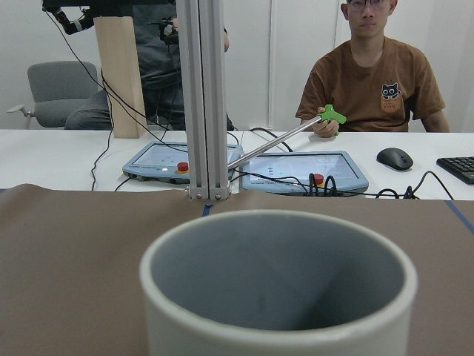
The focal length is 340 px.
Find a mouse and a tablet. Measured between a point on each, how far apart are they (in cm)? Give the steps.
Mouse: at (394, 157), depth ≈ 95.6 cm
Tablet: at (336, 163), depth ≈ 91.3 cm
Gap across the image ≈ 17.4 cm
Depth gap = 95.6 - 91.3 = 4.3 cm
Straight-line distance = √(gap across the image² + depth gap²) = √(17.4² + 4.3²) = 17.9 cm
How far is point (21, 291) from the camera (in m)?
0.40
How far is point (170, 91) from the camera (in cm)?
150.0
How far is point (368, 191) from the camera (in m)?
0.83
